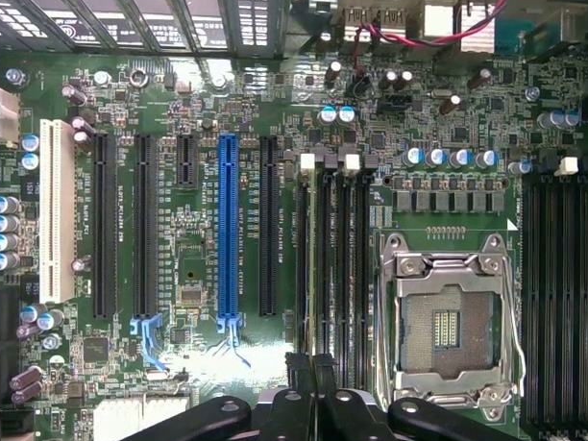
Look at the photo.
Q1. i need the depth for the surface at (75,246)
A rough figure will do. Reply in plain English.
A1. I'd estimate 7 inches.

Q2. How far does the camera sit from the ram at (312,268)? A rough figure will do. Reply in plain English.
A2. 8 inches, roughly.

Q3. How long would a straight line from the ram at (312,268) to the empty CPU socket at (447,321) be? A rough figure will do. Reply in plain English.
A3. It's about 3 inches.

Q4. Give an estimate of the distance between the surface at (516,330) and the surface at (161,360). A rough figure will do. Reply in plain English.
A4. Around 8 inches, point to point.

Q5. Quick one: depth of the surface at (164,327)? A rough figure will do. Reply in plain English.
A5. 8 inches from the camera.

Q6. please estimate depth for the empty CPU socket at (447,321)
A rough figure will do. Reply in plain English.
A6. I'd estimate 8 inches.

